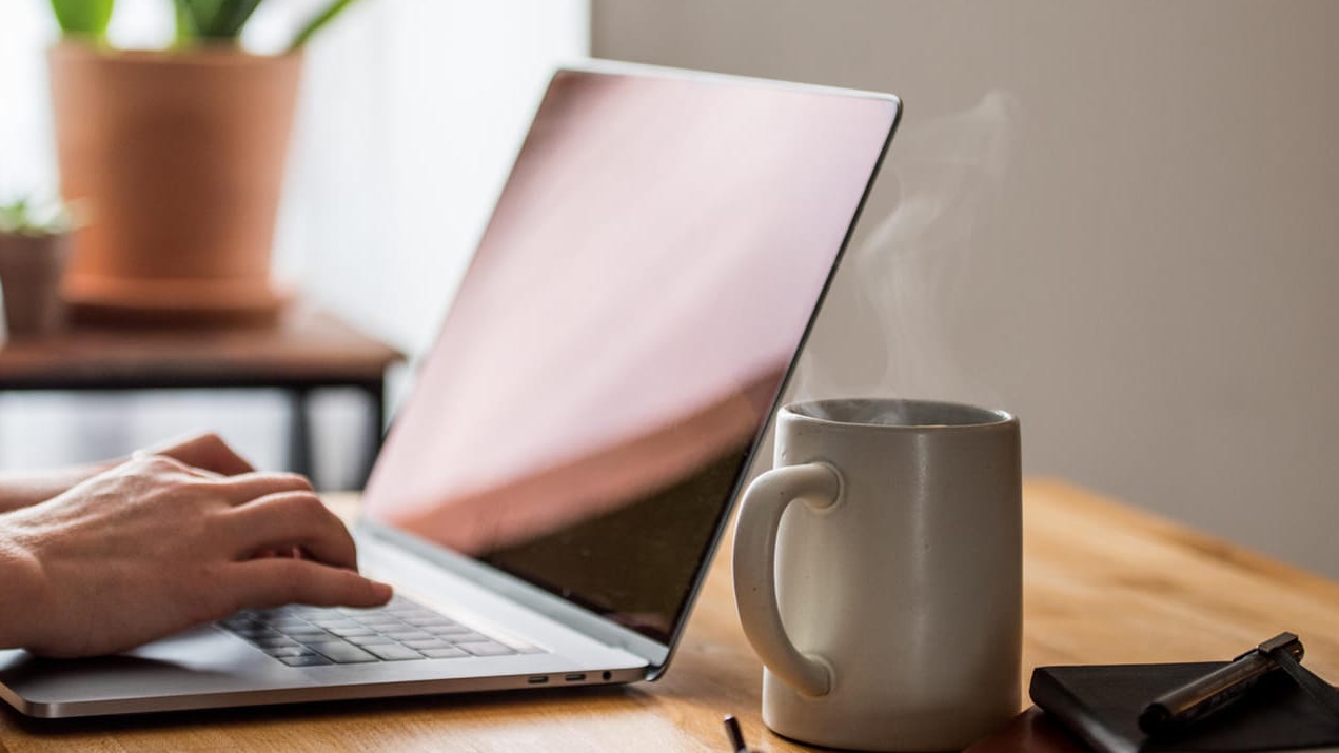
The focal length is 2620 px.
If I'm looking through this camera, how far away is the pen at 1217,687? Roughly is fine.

That's 3 feet.

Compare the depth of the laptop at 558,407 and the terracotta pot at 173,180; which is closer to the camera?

I'd say the laptop.

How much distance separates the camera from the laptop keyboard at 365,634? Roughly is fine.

I'd say 4 feet.

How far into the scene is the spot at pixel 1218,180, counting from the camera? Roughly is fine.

Close to 5 feet.

